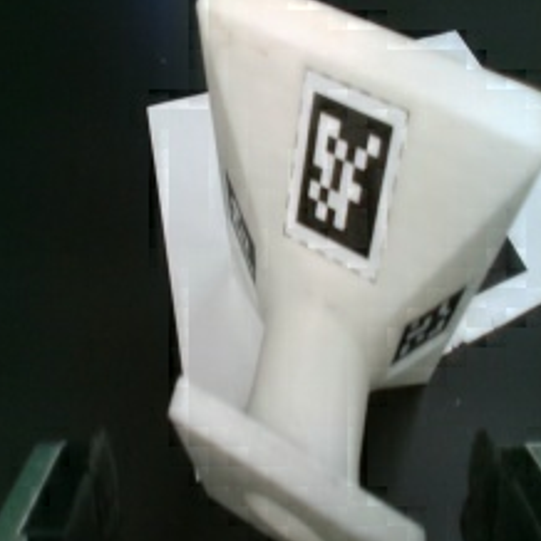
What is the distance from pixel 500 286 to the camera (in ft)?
0.598

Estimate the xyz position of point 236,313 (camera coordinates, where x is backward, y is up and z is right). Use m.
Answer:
(-0.166, -0.010, -0.014)

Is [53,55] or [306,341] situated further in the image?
[53,55]

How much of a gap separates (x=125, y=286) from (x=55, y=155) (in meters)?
0.066

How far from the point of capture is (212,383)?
0.501ft

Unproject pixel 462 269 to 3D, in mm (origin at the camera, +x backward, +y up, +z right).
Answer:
(-103, 0, 51)

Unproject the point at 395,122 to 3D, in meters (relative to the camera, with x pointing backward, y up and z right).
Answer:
(-0.094, 0.020, 0.030)

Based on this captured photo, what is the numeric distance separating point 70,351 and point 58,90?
0.107 m

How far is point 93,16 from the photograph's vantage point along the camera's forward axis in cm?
25.4

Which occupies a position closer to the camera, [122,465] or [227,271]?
[122,465]

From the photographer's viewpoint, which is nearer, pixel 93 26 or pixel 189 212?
pixel 189 212

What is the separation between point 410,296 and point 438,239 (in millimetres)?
11

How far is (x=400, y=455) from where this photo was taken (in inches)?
5.75

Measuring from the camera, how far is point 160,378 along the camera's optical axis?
0.501 ft

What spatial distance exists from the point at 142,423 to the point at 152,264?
45 mm

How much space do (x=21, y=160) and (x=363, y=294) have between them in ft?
0.586

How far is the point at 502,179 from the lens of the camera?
90mm

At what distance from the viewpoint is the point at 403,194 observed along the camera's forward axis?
9.7 cm

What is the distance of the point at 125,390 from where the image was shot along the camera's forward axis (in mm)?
150

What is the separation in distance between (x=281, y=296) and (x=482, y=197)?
0.172 ft

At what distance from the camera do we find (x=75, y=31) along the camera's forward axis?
0.807 feet

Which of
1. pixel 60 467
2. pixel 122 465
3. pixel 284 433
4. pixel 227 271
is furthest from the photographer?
pixel 227 271

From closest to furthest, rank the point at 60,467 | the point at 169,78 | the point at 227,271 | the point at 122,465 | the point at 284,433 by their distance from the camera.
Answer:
the point at 60,467 < the point at 284,433 < the point at 122,465 < the point at 227,271 < the point at 169,78
